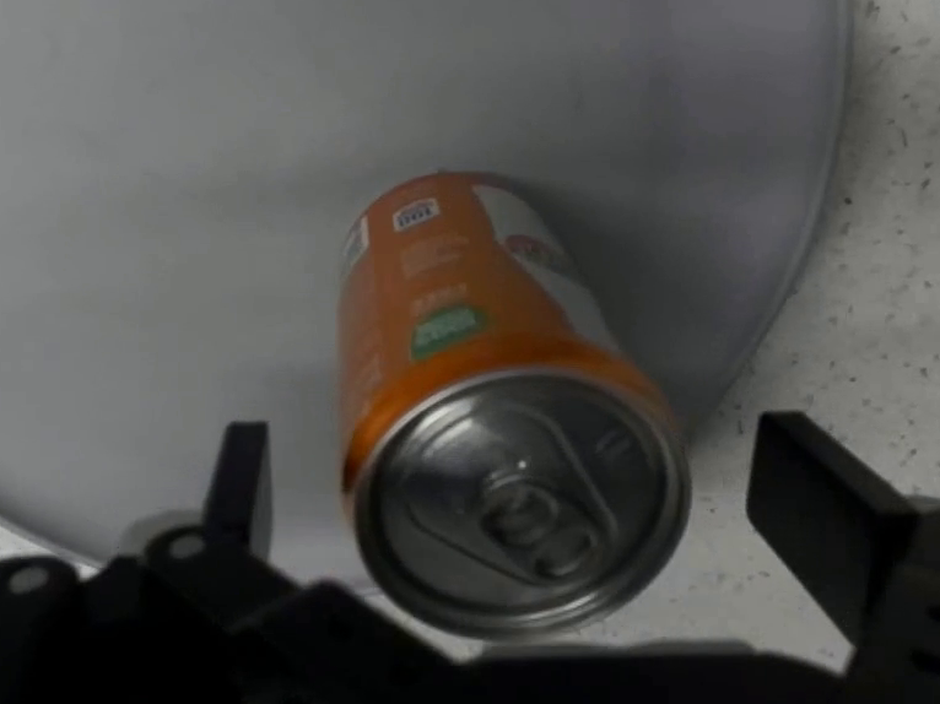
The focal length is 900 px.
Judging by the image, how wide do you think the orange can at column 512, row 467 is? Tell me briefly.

Something like 1.8 inches.

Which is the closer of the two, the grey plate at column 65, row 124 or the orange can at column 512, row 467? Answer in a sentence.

The orange can is closest.

